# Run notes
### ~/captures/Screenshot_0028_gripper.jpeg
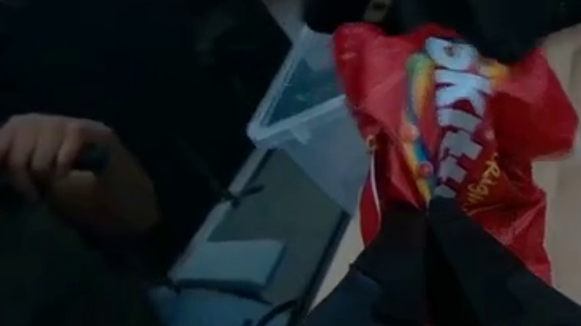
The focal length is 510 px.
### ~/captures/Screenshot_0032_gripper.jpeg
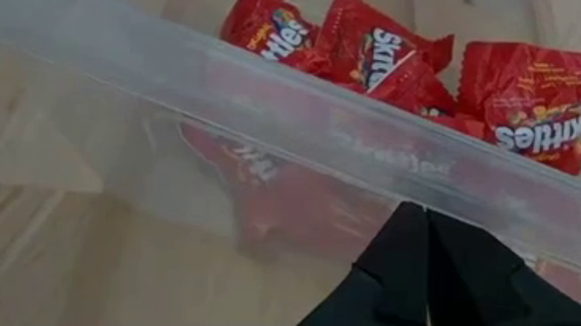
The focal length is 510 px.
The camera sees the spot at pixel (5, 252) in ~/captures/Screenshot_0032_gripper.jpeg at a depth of 21.9 cm.
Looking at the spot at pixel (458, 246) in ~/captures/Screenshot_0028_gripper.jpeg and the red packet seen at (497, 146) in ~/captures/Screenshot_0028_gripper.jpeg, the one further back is the red packet seen at (497, 146) in ~/captures/Screenshot_0028_gripper.jpeg.
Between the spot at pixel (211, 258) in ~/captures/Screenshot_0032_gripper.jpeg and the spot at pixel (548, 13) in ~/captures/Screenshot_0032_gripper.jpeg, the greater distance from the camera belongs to the spot at pixel (548, 13) in ~/captures/Screenshot_0032_gripper.jpeg.
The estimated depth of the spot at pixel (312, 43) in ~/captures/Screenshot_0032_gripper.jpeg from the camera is 24.3 cm.
